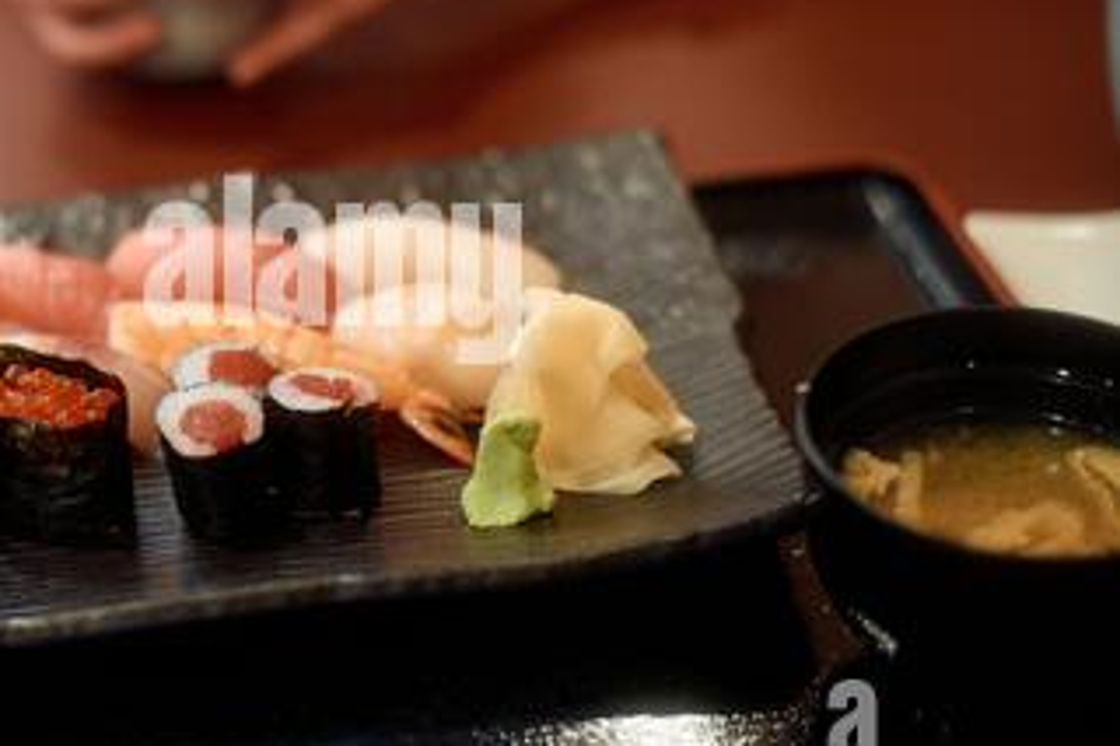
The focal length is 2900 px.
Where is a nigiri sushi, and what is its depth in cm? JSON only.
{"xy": [285, 355], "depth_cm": 69.1}
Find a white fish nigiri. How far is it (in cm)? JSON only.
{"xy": [425, 257], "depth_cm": 72.1}
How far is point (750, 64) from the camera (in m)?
0.831
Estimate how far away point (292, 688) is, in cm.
61.5
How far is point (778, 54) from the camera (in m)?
0.836
